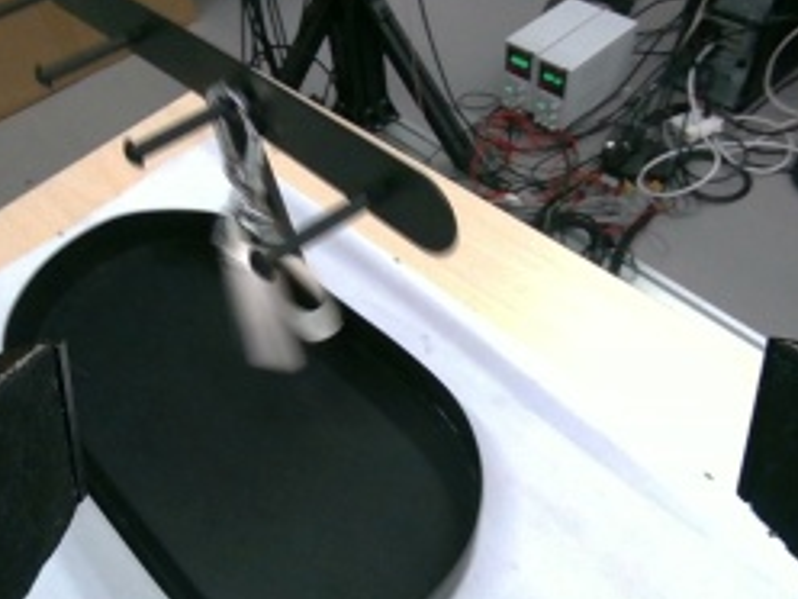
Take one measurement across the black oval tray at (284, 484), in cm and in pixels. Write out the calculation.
True size ≈ 15.7 cm
Edges: (132, 547), (359, 319)
Size in pixels = √((359 − 132)² + (547 − 319)²) = 322 px
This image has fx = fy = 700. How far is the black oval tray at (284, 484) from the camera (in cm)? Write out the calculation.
Distance = focal length × true size ÷ size in pixels = 700 × 15.7 ÷ 322 = 34.1 cm
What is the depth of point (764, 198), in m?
1.228
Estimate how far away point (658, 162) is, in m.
1.277
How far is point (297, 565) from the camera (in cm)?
31.0
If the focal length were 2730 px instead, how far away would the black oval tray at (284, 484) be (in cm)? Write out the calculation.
Distance = focal length × true size ÷ size in pixels = 2730 × 15.7 ÷ 322 = 133.1 cm
